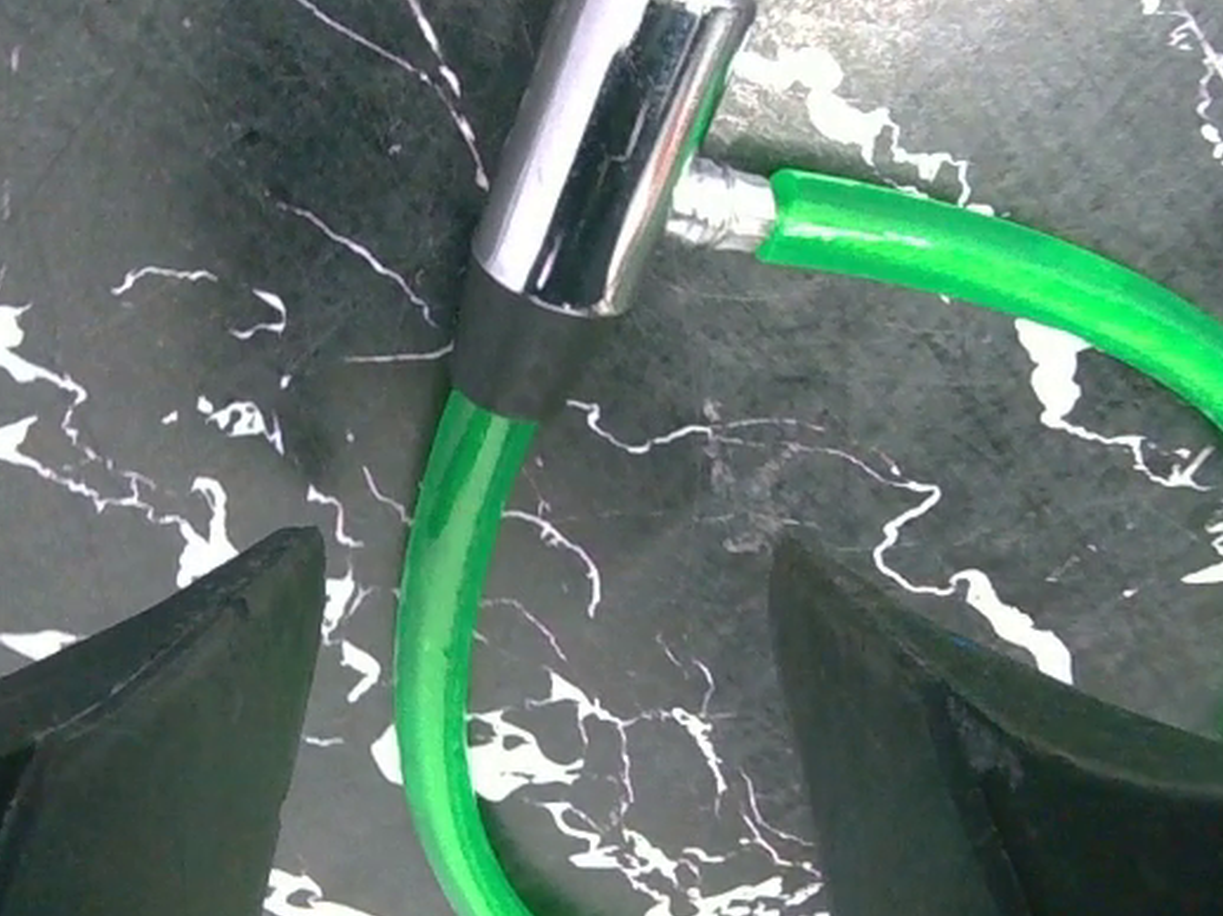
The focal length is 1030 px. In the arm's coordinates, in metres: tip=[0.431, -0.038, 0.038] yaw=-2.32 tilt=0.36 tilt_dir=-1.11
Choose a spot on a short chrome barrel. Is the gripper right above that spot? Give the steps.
Short chrome barrel: pixel (615, 119)
Spot straight below the gripper: (529, 495)
Offset right in the image ≈ 0.008 m
Offset up in the image ≈ 0.063 m
Image right, in the arm's axes = (cos(yaw), sin(yaw)) = (cos(-2.32), sin(-2.32)) = (-0.681, -0.732)
Image up, in the arm's axes = (-sin(yaw), cos(yaw)) = (0.732, -0.681)
Move = offset right * image right + offset up * image up = 0.008 * (-0.681, -0.732) + 0.063 * (0.732, -0.681) = (0.041, -0.049) m
New position = tip + move = (0.431, -0.038) + (0.041, -0.049) = (0.472, -0.087) m
Distance to move = sqrt(0.041^2 + (-0.049)^2) = 0.064 m
Lined up (within 0.02 m)? 0.064 >= 0.02, so no
